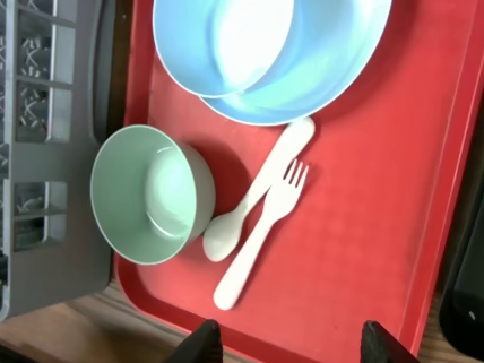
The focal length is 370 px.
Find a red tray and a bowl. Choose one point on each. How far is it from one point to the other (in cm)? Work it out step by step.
Red tray: pixel (347, 266), depth ~ 29.2 cm
Bowl: pixel (152, 180), depth ~ 35.9 cm
Gap across the image ~ 19.5 cm
Depth gap = 35.9 - 29.2 = 6.7 cm
Straight-line distance = sqrt(gap across the image**2 + depth gap**2) = sqrt(19.5**2 + 6.7**2) = 20.6 cm
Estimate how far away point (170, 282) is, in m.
0.368
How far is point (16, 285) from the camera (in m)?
0.318
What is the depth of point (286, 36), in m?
0.248
